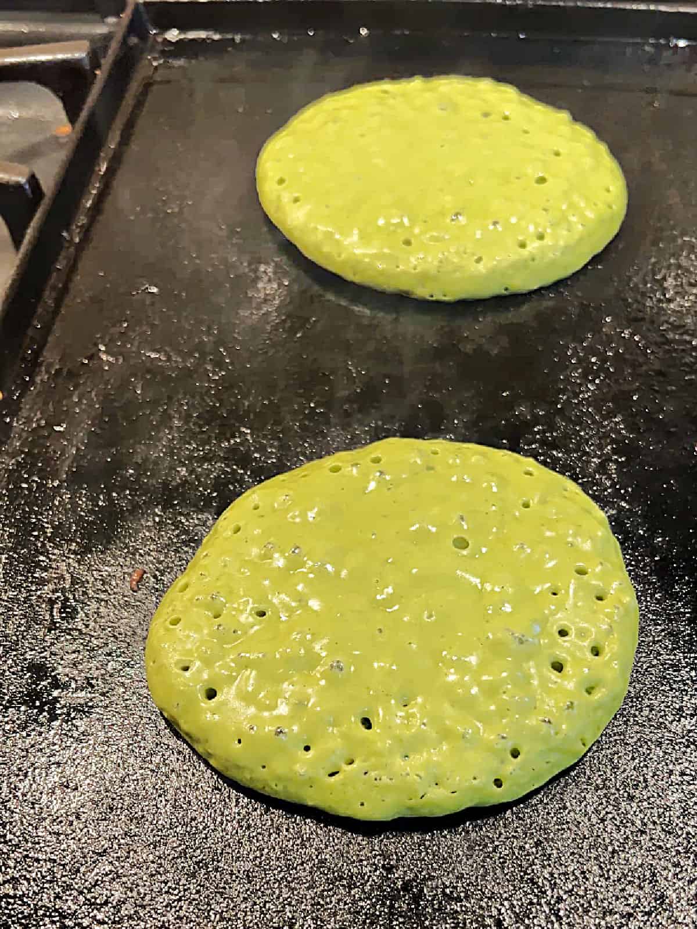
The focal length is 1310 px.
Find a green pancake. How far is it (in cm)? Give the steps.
Pixel: (399, 632)
Edge pixels: (146, 665), (633, 598)
Apparent size = sqrt((633 - 146)^2 + (665 - 598)^2) = 492 px
Real size ≈ 12.2 cm
Depth = focal length * real size / apparent size = 1310 * 12.2 / 492 = 32.5 cm
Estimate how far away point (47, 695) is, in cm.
33.5
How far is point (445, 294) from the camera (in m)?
0.398
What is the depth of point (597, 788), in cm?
32.1
